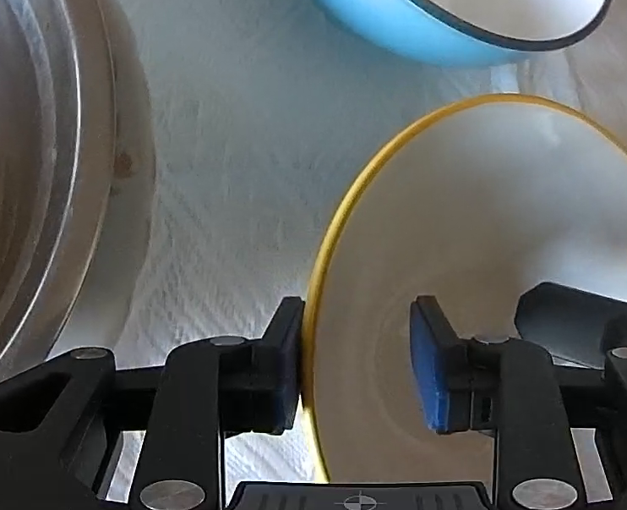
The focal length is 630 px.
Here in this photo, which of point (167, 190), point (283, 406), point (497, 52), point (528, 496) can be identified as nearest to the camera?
point (528, 496)

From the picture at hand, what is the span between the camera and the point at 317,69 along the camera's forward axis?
228 millimetres

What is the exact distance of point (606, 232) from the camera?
18.9 cm

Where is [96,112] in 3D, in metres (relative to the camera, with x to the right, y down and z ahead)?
(-0.049, -0.030, 0.133)

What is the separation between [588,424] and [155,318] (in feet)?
0.44

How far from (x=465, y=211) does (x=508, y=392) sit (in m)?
0.10

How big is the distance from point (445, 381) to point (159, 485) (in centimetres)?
5.6

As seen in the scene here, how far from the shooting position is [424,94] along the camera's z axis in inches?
9.71

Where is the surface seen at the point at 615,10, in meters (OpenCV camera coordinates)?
(0.172, -0.135, 0.312)

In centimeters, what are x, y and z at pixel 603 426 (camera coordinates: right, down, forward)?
(4.4, 2.8, 8.9)

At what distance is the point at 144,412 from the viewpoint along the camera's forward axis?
0.315 feet

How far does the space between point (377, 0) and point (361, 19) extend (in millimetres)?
17

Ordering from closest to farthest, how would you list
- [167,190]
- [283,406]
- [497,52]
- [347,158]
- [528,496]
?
[528,496] → [283,406] → [497,52] → [167,190] → [347,158]

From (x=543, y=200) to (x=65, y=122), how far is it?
138mm

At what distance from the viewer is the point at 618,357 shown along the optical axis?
0.302ft

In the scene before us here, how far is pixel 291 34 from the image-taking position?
0.23 m

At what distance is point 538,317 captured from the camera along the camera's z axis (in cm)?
16.2

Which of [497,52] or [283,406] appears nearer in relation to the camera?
[283,406]

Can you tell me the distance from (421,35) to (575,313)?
0.300 feet

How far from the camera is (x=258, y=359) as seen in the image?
10.7 cm

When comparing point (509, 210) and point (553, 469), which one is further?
point (509, 210)

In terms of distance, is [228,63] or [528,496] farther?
[228,63]

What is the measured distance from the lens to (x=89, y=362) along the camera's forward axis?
0.308ft
